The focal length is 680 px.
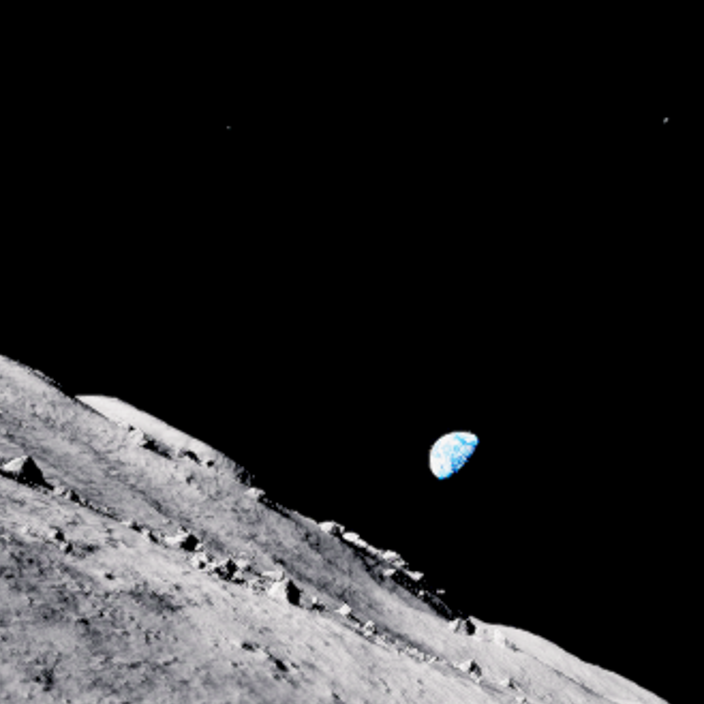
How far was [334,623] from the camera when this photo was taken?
30.4 metres

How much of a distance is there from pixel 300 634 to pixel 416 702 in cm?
568

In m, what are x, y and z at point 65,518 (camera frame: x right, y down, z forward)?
(-12.01, 7.42, 29.77)

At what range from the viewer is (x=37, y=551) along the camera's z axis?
1847 centimetres

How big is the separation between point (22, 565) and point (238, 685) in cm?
598

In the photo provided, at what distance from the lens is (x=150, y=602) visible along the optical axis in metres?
18.0

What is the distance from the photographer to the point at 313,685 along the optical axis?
1589cm

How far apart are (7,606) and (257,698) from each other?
4867 mm

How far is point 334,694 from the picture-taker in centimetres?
1589

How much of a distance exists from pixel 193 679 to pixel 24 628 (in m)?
3.11

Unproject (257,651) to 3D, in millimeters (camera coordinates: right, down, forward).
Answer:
(-2461, 8013, 17286)

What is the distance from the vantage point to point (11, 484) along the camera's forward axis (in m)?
35.3

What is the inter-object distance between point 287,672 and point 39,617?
638 centimetres

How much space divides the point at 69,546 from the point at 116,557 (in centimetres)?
358

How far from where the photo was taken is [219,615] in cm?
2038

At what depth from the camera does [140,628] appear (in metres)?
14.7

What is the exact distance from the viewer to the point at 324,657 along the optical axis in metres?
20.0

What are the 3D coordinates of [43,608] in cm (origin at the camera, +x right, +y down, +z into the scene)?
(-580, 500, 1303)
